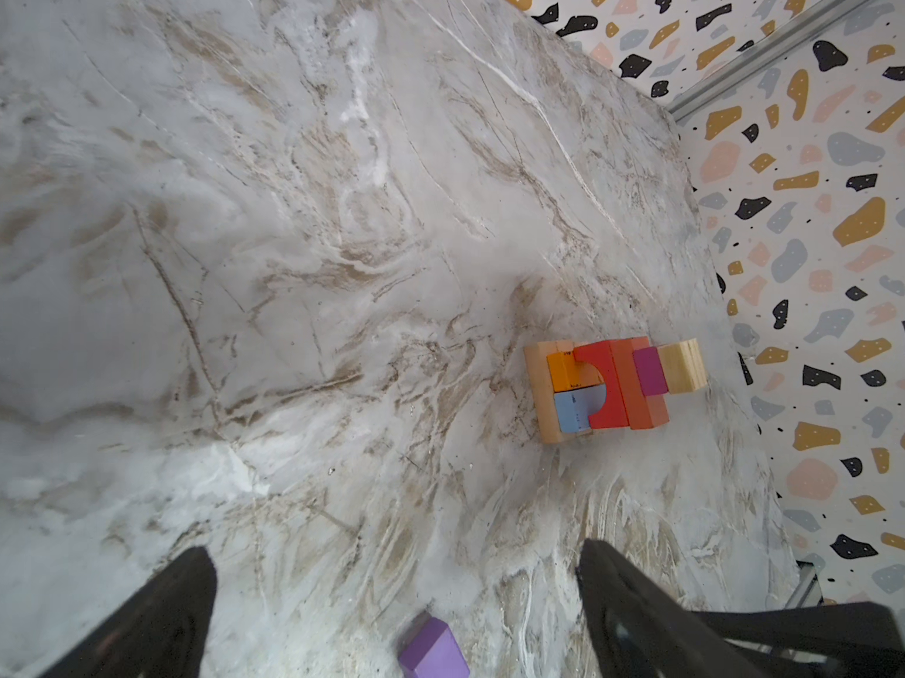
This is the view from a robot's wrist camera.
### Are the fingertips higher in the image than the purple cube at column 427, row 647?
Yes.

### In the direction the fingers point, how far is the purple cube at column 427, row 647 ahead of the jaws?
The remaining forward travel before the fingers are even with the purple cube at column 427, row 647 is 6.1 cm.

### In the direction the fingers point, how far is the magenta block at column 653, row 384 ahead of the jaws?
The remaining forward travel before the fingers are even with the magenta block at column 653, row 384 is 16.4 cm.

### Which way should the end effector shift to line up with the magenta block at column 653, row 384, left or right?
To grasp the magenta block at column 653, row 384, the jaws have to slide right.

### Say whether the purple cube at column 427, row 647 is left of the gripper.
no

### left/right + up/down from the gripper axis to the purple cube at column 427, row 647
The in-plane displacement from the gripper axis to the purple cube at column 427, row 647 amounts to 1.5 cm right and 14.5 cm down.

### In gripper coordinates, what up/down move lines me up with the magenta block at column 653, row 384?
The up/down move of the end effector in its own frame that lines it up with the magenta block at column 653, row 384 is 5.5 cm down.

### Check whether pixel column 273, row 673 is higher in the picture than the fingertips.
No.

